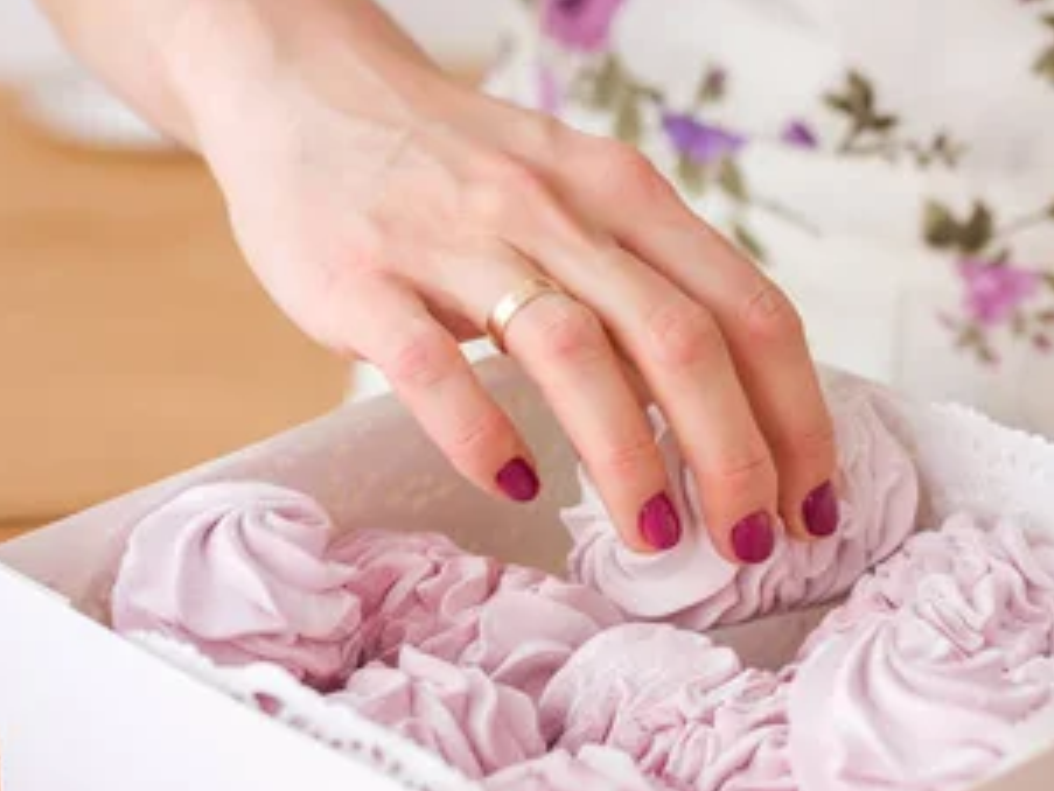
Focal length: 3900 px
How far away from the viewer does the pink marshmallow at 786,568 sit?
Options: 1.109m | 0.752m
0.752m

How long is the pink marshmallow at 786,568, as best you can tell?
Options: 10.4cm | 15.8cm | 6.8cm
6.8cm

